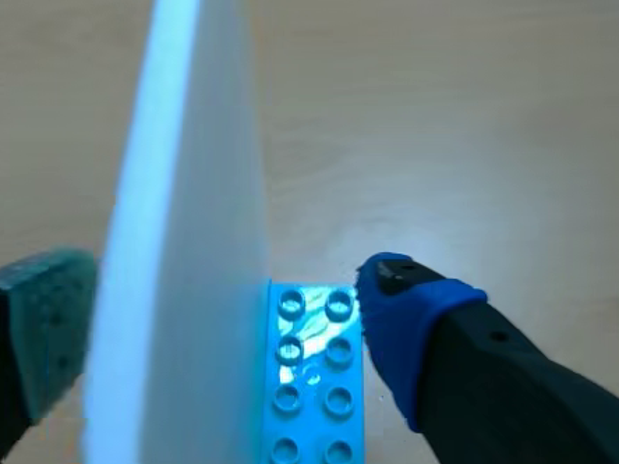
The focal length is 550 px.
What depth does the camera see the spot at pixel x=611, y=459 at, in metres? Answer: about 0.067 metres
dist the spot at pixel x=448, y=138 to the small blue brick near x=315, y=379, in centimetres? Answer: about 13.9 centimetres
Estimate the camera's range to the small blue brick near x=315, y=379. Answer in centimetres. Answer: about 17.8 centimetres
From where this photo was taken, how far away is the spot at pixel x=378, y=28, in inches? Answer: about 11.8 inches
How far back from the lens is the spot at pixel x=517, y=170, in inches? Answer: about 9.9 inches
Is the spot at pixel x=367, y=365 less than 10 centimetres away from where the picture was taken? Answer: nope
